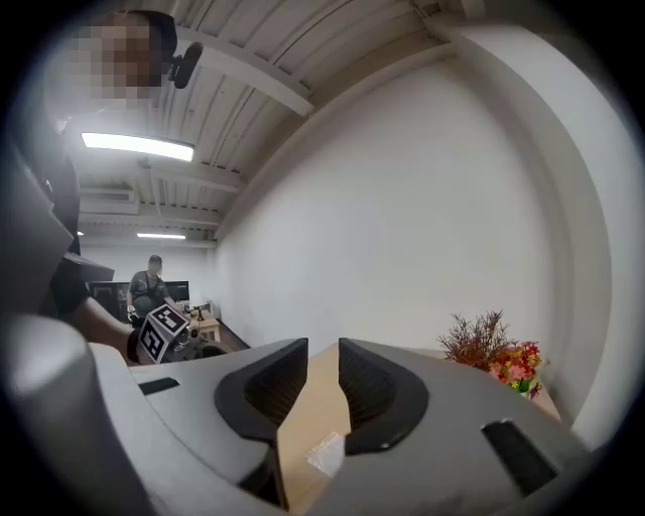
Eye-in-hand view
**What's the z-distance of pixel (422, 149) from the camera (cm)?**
approx. 65.1 cm

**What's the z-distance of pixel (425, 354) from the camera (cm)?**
approx. 59.0 cm

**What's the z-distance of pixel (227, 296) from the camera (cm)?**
approx. 287.7 cm

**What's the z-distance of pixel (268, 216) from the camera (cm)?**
approx. 167.9 cm

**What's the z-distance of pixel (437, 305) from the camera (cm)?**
approx. 62.5 cm

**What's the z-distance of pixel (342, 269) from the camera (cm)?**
approx. 100.3 cm

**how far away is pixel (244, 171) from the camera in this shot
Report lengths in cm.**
approx. 209.9 cm

